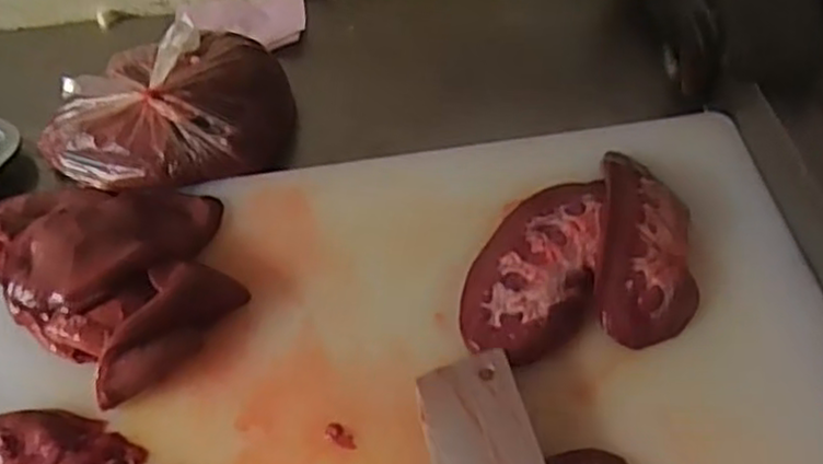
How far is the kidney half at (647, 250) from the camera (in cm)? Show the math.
Endpoints: (641, 163), (629, 348)
Physical span ≈ 12.9 cm
Span in pixels = √((641 - 629)² + (348 - 163)²) = 185 px
Focal length ≈ 800 px
Depth = focal length · physical span / span in pixels = 800 · 12.9 / 185 = 55.8 cm
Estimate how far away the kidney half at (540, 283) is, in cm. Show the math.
Endpoints: (570, 183), (511, 364)
Physical span ≈ 13.3 cm
Span in pixels = √((570 - 511)² + (364 - 183)²) = 190 px
Depth = focal length · physical span / span in pixels = 800 · 13.3 / 190 = 56.0 cm
